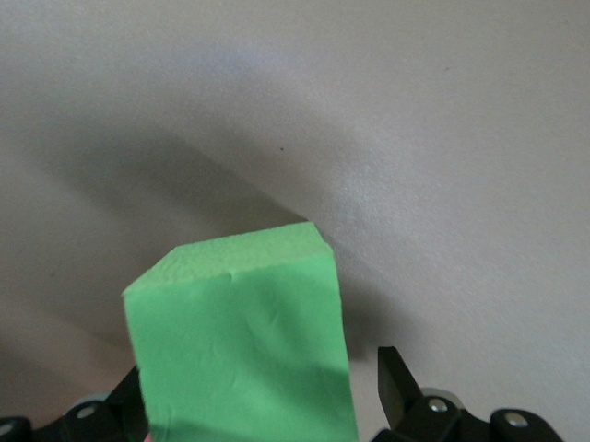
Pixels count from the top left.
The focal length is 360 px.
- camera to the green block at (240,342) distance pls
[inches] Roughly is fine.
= 4
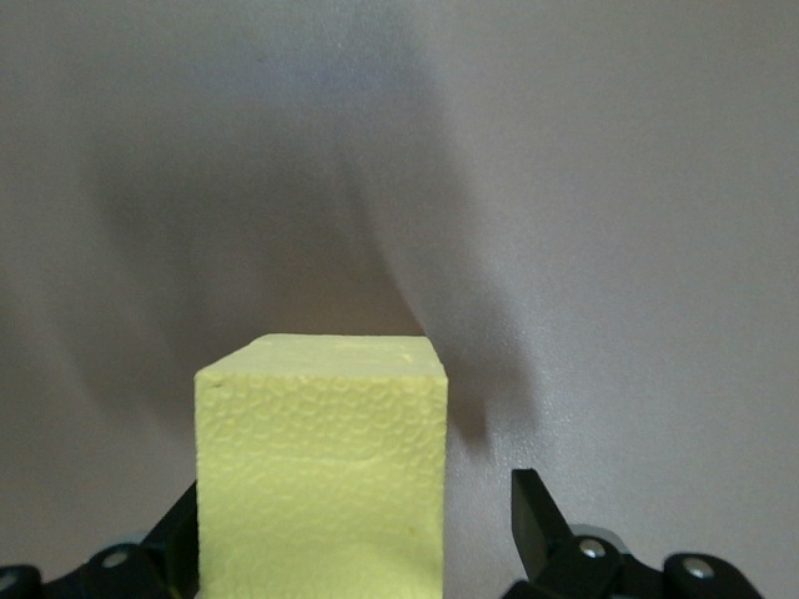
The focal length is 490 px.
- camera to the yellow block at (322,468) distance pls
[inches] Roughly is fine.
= 4
